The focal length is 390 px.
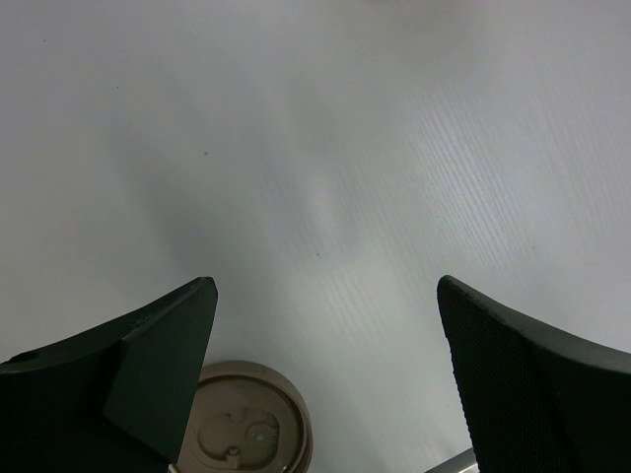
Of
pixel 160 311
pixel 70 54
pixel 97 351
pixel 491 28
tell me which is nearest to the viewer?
pixel 97 351

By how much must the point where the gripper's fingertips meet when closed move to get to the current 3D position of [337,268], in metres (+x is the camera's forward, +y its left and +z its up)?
(0.131, -0.011, -0.004)

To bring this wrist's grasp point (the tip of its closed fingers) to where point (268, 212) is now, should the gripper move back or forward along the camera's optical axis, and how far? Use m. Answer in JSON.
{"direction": "forward", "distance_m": 0.121}

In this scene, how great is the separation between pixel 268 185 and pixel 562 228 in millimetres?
224

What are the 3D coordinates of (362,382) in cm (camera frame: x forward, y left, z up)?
(29.5, -3.2, -11.2)

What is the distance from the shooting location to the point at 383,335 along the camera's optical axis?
0.955ft

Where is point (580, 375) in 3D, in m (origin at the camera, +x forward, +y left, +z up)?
(0.064, -0.044, -0.023)

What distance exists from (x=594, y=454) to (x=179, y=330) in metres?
0.102

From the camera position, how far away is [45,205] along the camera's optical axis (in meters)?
0.256

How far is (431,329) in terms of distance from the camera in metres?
0.294

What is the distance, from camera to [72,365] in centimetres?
6.8

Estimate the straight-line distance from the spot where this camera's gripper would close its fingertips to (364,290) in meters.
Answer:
0.140

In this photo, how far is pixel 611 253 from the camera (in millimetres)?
298

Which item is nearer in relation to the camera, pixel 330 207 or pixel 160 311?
pixel 160 311

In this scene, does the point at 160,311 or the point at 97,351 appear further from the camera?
the point at 160,311

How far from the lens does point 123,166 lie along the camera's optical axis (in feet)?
0.845

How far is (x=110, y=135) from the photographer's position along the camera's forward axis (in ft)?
0.834

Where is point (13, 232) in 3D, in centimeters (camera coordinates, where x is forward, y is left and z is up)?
(25.7, 20.7, 0.3)

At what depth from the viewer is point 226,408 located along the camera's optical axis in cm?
28.0

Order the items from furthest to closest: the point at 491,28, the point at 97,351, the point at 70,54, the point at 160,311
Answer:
1. the point at 491,28
2. the point at 70,54
3. the point at 160,311
4. the point at 97,351

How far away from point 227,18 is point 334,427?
30.4 centimetres

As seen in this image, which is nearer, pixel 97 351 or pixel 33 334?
pixel 97 351

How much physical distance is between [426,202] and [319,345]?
131 millimetres

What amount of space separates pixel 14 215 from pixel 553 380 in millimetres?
312

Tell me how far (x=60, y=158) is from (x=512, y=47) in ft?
1.048

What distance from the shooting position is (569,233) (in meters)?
0.293

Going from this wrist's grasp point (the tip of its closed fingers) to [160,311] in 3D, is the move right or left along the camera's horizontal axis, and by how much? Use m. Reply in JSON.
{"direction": "left", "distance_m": 0.045}
